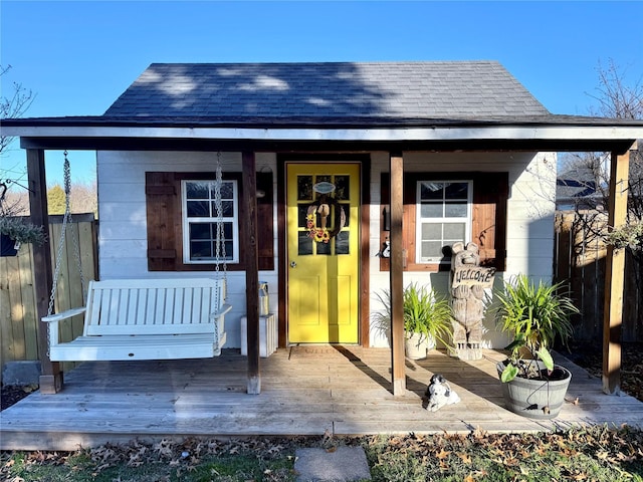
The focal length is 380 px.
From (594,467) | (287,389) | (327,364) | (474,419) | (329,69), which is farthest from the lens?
(329,69)

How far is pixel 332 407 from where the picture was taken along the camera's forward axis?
3064mm

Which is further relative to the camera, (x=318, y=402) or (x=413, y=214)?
(x=413, y=214)

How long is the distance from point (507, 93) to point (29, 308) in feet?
19.7

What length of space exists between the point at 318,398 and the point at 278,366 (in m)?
0.87

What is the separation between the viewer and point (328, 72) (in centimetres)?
548

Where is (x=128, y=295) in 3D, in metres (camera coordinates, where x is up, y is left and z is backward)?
(-0.55, 1.93, -3.82)

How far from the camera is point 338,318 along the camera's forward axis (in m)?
4.67

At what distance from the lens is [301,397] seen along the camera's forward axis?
10.6 ft

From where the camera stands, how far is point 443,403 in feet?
9.94

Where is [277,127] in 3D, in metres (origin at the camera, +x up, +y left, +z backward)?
(0.88, 0.34, -2.96)

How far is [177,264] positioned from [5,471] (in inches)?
94.5

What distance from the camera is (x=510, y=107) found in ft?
14.7

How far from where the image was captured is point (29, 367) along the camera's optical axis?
3865 millimetres

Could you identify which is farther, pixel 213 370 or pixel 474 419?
pixel 213 370

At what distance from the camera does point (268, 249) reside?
4520 millimetres

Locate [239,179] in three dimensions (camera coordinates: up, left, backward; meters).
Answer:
(0.72, 0.96, -4.47)

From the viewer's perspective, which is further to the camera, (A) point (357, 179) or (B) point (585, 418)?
(A) point (357, 179)

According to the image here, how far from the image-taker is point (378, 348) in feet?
15.0

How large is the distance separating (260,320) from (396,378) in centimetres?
161

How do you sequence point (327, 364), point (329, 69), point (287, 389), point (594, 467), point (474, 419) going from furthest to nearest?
1. point (329, 69)
2. point (327, 364)
3. point (287, 389)
4. point (474, 419)
5. point (594, 467)

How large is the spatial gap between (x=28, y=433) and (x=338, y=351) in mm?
2856

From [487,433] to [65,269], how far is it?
4.33 m
